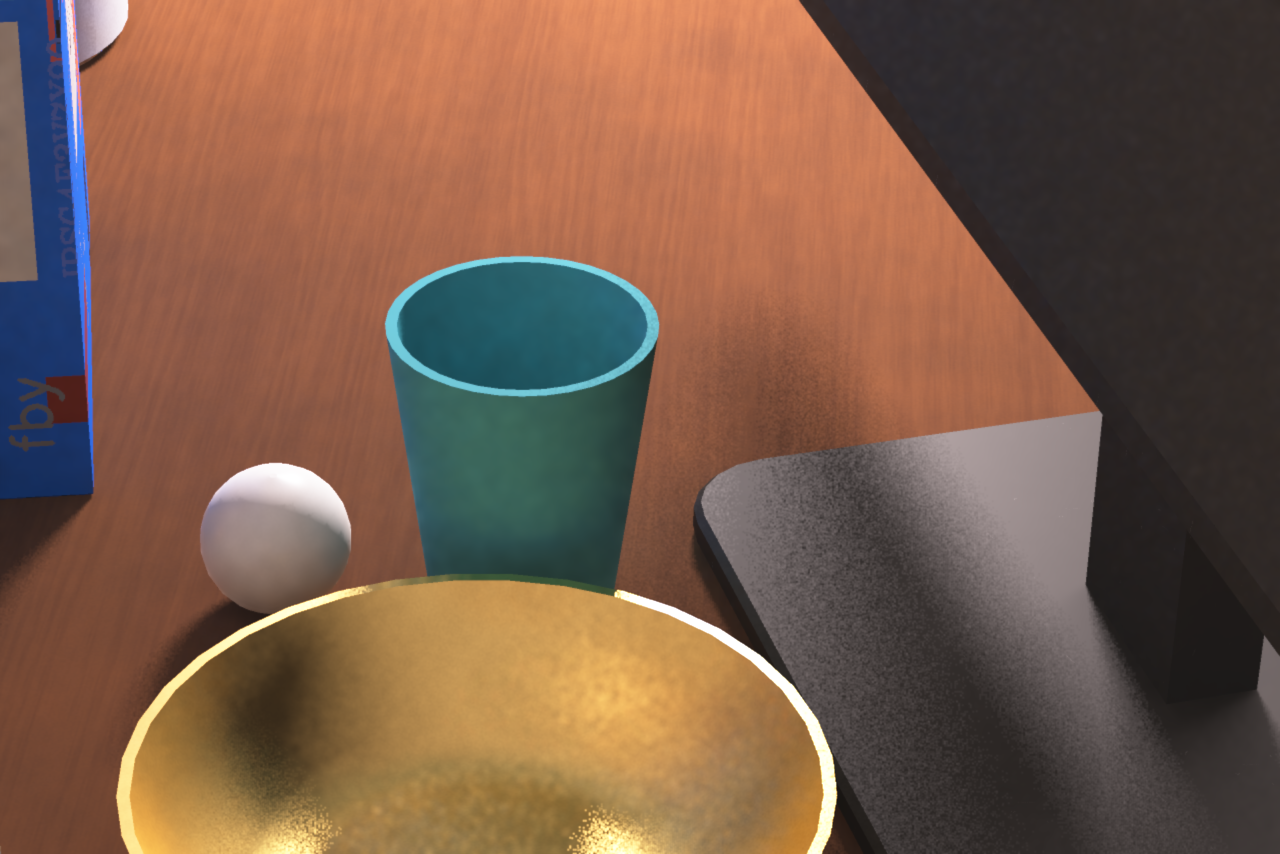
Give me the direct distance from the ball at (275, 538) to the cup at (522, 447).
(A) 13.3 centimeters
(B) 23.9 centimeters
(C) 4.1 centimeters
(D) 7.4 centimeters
D
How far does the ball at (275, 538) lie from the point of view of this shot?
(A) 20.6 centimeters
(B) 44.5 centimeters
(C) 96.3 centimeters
C
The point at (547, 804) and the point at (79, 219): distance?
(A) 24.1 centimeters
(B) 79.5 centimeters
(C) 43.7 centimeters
A
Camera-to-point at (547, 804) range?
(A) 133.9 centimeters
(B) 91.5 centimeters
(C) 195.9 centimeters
B
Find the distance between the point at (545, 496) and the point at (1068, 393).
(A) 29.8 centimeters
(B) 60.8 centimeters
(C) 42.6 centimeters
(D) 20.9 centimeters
D
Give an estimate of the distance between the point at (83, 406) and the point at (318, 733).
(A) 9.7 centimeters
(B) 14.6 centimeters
B
